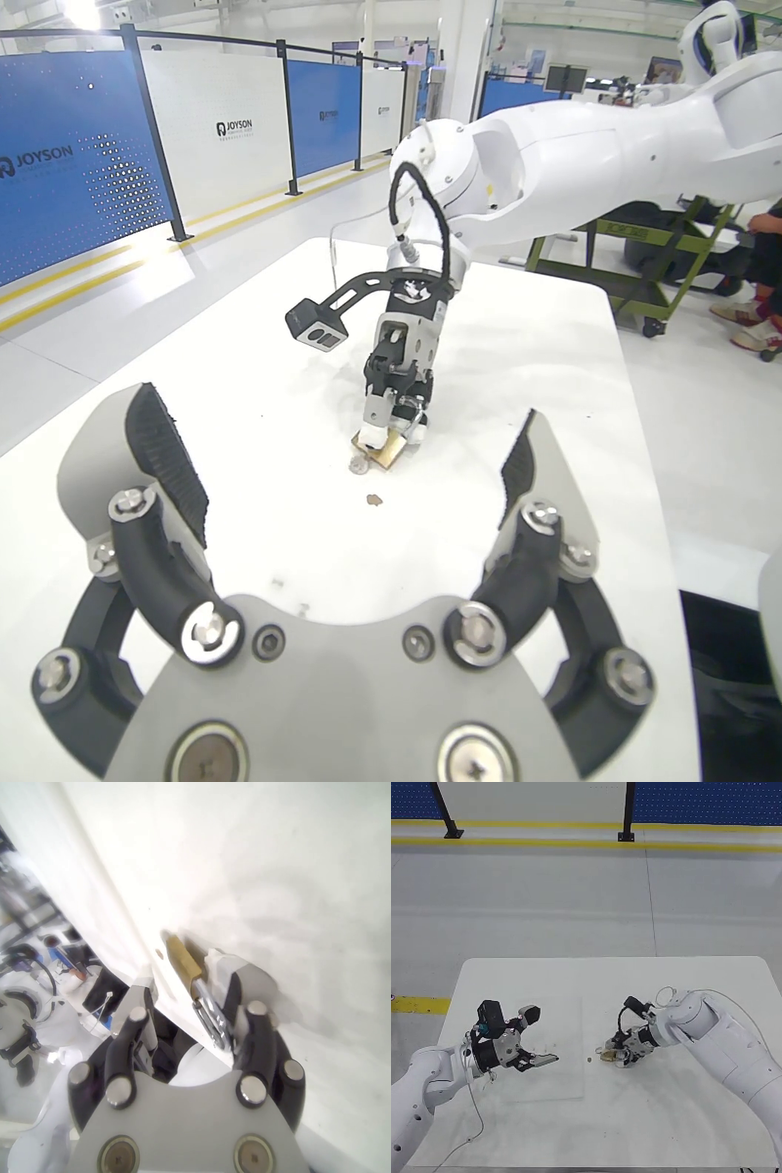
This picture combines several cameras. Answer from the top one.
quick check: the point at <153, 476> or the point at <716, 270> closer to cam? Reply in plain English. The point at <153, 476>, it seems.
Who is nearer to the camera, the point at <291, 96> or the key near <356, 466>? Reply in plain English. Closer: the key near <356, 466>
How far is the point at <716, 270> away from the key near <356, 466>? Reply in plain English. About 279.4 centimetres apart.
